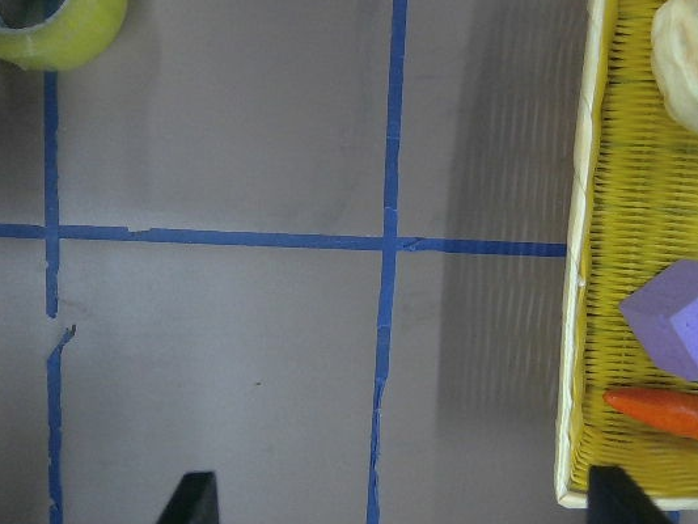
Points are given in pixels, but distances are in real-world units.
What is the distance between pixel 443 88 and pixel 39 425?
0.391 meters

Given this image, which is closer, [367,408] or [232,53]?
[232,53]

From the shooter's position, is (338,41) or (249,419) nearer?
(338,41)

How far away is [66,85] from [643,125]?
1.346 feet

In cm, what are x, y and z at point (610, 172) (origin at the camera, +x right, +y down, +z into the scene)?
(18.8, -6.4, 43.4)

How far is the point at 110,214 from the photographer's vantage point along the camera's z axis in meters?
0.441

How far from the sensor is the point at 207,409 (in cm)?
46.0

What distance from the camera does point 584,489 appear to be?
39.6 cm

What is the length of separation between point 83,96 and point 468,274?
30.5 centimetres

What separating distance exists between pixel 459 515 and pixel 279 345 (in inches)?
7.66

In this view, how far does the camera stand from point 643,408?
42.9 cm

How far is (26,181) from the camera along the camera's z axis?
438 mm

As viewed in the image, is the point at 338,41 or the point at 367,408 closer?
the point at 338,41

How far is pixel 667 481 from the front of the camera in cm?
41.4

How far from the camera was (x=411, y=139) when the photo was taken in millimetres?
437

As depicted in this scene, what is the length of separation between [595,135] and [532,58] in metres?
0.085

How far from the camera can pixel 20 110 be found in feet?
1.419

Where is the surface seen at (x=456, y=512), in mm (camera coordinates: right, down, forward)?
(84, 196, 473)

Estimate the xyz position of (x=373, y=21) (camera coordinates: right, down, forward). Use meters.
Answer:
(0.017, -0.168, 0.426)

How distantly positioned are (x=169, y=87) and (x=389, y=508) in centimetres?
35.6

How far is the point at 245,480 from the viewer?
46.8 cm
